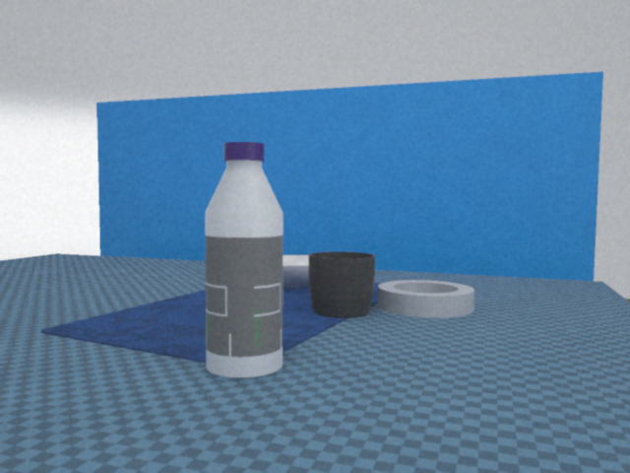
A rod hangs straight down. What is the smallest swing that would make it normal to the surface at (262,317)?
90 deg.

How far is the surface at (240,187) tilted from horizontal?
64 deg.

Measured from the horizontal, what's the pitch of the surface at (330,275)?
88 deg.

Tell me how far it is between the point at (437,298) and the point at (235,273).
28.1 cm.

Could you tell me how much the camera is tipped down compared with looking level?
4 deg.

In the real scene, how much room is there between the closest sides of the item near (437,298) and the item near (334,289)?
1.8 cm.

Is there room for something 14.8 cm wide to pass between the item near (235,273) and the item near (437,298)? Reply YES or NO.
YES.

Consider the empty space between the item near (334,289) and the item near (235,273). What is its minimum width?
14.1 cm.

